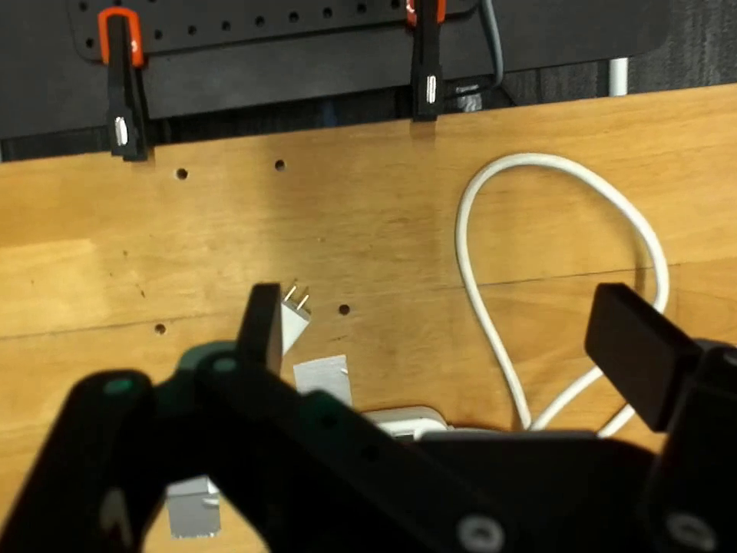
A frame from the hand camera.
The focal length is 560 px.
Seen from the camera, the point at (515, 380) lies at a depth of 0.492 metres.
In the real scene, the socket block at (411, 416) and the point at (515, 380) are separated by 0.096 metres, point to point.
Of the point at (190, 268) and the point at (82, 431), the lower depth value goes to the point at (82, 431).
